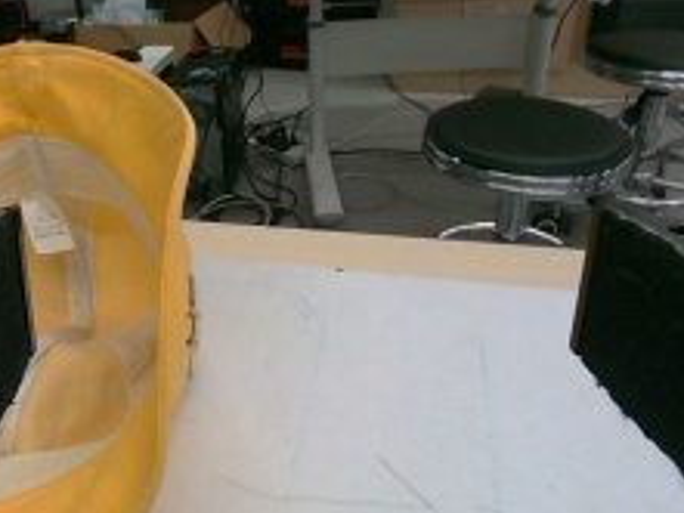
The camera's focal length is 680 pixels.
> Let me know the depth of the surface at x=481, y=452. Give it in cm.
26.9cm
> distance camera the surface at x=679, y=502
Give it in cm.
25.7cm
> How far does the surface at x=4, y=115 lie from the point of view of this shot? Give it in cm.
28.3cm
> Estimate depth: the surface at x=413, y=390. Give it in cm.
29.6cm
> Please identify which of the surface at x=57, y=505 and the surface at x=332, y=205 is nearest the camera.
The surface at x=57, y=505
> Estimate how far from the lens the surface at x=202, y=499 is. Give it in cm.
24.3cm
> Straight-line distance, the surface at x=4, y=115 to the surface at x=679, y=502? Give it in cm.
30.5cm
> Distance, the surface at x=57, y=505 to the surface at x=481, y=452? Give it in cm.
15.5cm
